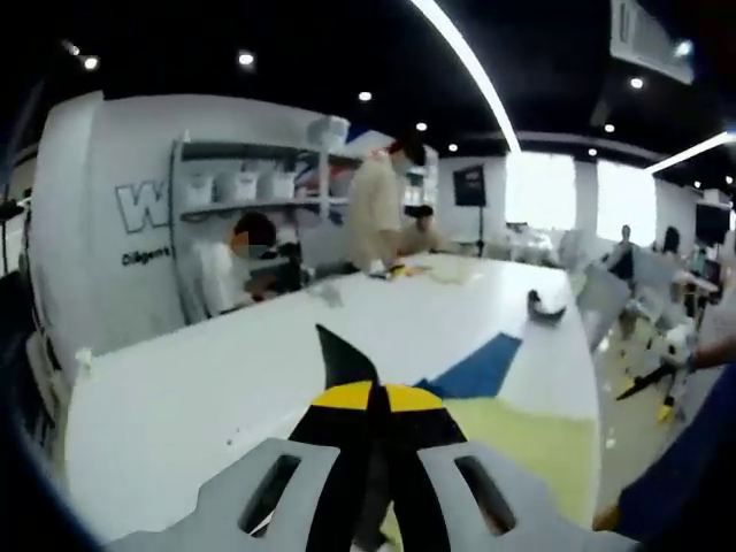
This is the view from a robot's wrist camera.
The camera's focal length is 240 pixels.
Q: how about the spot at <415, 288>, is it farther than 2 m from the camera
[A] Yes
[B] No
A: B
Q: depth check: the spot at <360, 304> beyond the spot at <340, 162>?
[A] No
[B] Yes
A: A
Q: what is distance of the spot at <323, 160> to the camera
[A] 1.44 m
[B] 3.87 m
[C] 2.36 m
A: C
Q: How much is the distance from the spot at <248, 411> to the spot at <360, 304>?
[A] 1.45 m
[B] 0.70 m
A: B
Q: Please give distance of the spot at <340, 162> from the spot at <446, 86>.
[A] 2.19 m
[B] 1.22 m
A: A
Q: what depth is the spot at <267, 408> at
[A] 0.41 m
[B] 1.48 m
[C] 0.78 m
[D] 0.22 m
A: A
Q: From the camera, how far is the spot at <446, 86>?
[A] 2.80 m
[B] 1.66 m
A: A
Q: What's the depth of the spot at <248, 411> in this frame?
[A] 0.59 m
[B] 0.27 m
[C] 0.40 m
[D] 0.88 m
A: C
